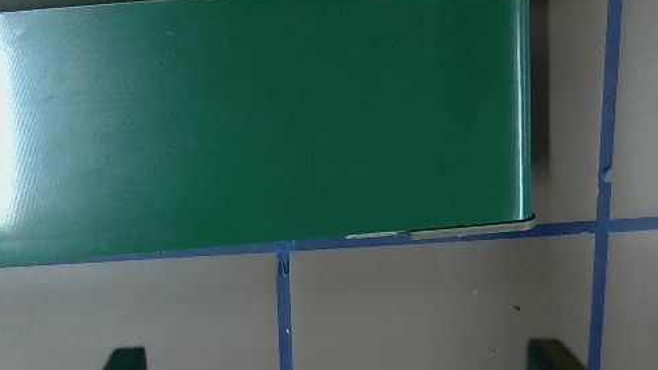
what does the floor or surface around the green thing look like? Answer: it's a plain greyish-beige surface marked with strips of blue tape or lines.
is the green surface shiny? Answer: yes, it's glossy
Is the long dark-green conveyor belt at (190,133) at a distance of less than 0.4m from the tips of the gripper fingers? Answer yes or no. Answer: yes
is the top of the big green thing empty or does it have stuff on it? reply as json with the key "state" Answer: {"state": "empty"}
